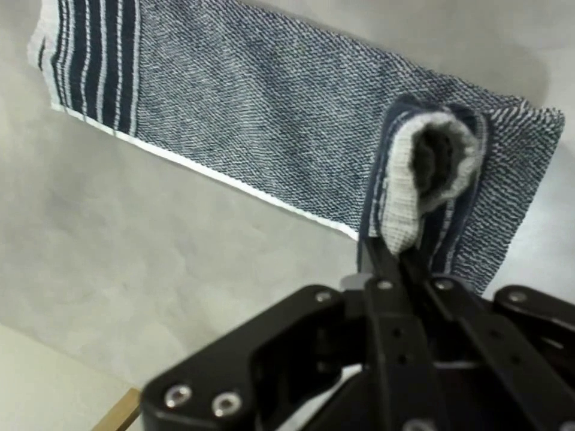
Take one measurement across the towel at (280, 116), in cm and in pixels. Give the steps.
Physical span ≈ 16.4 cm
Edges: (248, 192), (318, 28)
Span in pixels = sqrt((318 - 248)^2 + (192 - 28)^2) = 178 px
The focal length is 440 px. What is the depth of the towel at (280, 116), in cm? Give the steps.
Distance from the camera = focal length * physical span / span in pixels = 440 * 16.4 / 178 = 40.5 cm
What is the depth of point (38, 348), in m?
0.643
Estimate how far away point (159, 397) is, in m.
0.083
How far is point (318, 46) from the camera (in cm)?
34.6
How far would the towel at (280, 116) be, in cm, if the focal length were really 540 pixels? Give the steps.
Distance from the camera = focal length * physical span / span in pixels = 540 * 16.4 / 178 = 49.8 cm
